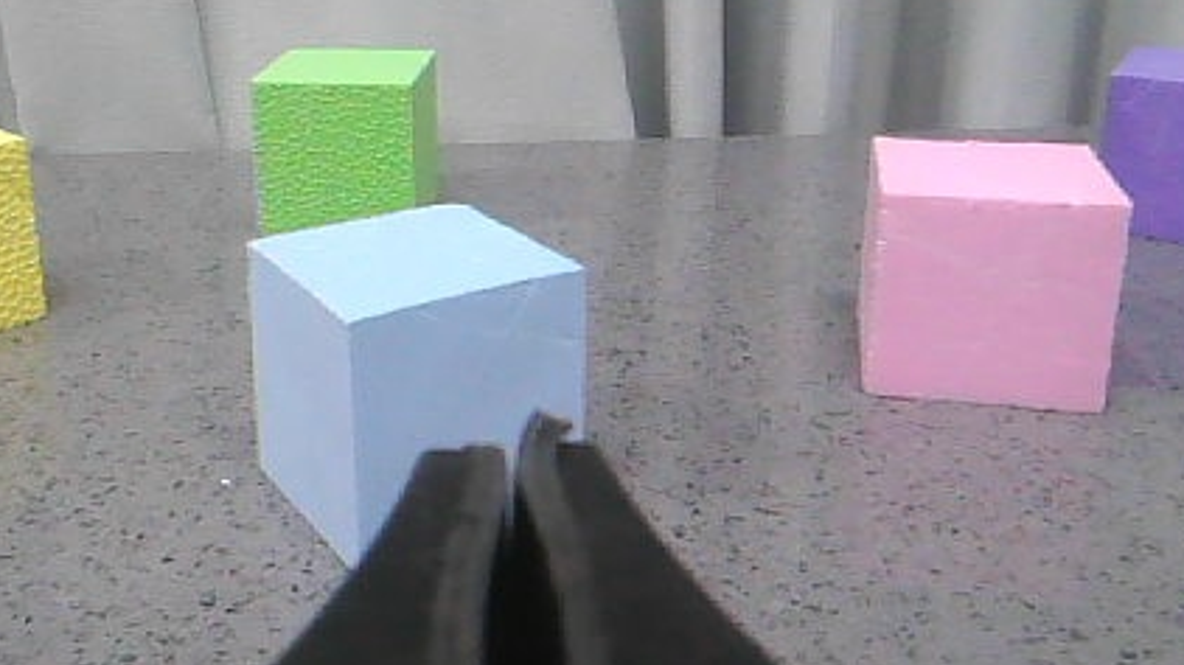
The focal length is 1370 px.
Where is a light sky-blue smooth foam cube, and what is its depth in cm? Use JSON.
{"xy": [413, 332], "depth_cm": 29.2}
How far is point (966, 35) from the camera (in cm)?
67.1
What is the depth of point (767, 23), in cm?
67.0
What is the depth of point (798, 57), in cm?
66.7
